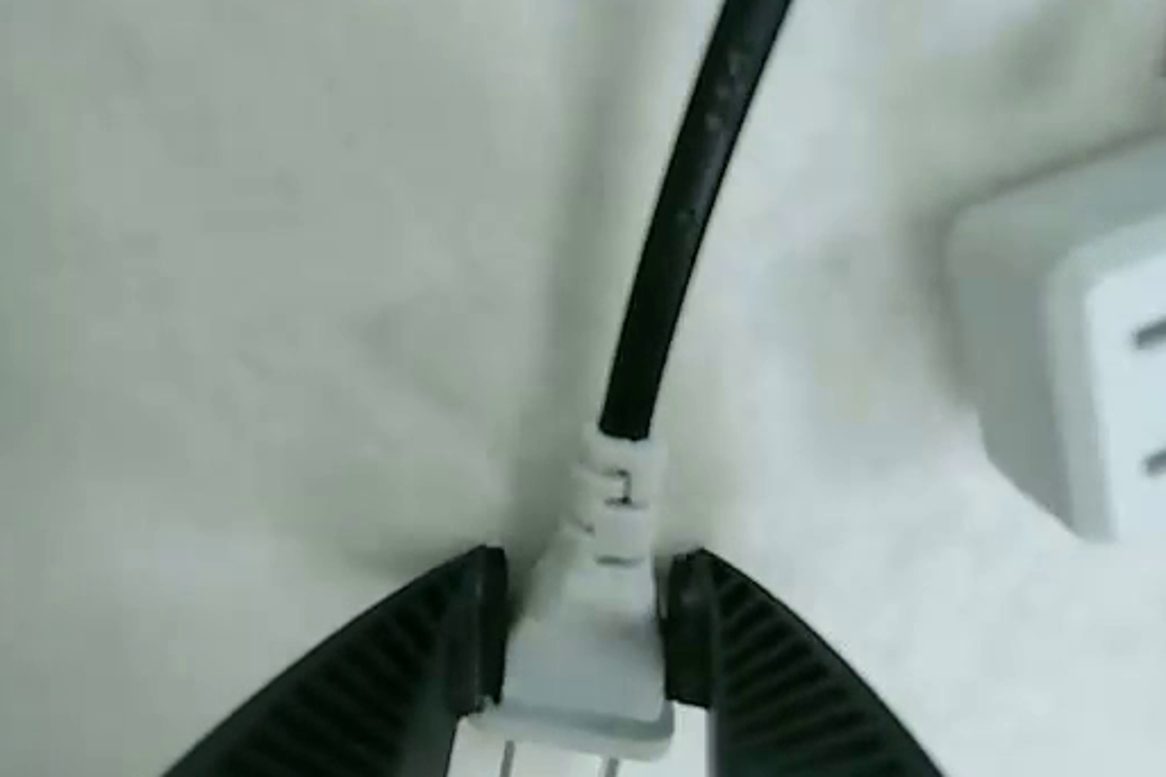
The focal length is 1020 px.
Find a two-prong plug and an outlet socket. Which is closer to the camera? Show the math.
Two-prong plug: pixel (596, 664), depth ~ 12.0 cm
Outlet socket: pixel (1133, 357), depth ~ 8.4 cm
Compare the depths: 8.4 < 12.0
Answer: outlet socket
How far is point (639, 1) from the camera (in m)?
0.093
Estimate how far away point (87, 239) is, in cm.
10.4
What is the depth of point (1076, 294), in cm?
8.3
